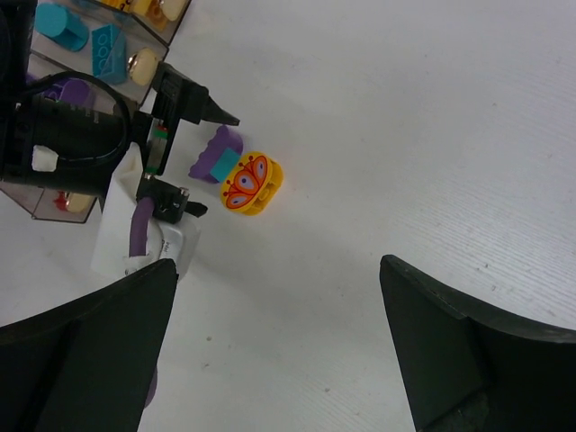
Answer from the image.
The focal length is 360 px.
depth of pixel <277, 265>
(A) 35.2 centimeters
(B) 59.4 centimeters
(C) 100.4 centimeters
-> (A) 35.2 centimeters
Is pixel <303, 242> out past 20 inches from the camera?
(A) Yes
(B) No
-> (B) No
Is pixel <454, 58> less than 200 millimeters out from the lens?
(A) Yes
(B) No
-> (B) No
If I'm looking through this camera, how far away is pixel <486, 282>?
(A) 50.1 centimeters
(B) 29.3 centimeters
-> (B) 29.3 centimeters
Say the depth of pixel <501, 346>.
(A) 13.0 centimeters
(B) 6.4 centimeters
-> (B) 6.4 centimeters
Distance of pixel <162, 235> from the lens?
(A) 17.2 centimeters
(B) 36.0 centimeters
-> (A) 17.2 centimeters
